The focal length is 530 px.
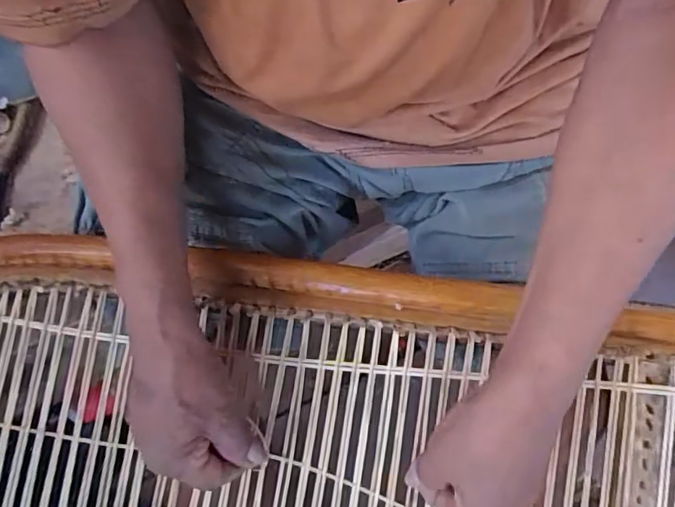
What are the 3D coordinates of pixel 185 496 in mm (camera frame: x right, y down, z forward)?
(-111, 177, 393)

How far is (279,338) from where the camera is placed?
393mm

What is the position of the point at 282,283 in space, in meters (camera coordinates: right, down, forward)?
(-0.041, 0.022, 0.396)

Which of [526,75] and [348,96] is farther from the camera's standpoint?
[526,75]

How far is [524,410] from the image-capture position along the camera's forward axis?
27.2 cm

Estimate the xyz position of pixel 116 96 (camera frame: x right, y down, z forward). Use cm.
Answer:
(-13.3, -9.5, 31.8)

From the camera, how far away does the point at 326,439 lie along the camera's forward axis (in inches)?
15.09

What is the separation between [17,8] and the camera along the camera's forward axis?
28.1 centimetres

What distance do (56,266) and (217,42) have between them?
20.9 centimetres

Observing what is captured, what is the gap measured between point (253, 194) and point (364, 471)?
21.8cm

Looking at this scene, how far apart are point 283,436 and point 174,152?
0.695 feet

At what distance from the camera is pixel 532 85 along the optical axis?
0.40 m

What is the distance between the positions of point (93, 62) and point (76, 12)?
0.094ft

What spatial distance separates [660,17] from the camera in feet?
0.79

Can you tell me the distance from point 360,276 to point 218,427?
141 millimetres

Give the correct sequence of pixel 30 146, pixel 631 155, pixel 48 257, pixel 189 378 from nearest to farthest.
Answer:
pixel 631 155 → pixel 189 378 → pixel 48 257 → pixel 30 146

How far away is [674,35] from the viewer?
235mm

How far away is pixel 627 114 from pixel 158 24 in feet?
0.94

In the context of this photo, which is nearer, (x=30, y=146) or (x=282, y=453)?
(x=282, y=453)

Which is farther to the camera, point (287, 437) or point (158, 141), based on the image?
point (287, 437)

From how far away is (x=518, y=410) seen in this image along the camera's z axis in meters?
0.27

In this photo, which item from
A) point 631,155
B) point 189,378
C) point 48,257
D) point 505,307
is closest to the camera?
point 631,155

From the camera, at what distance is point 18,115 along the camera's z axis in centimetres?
53.3
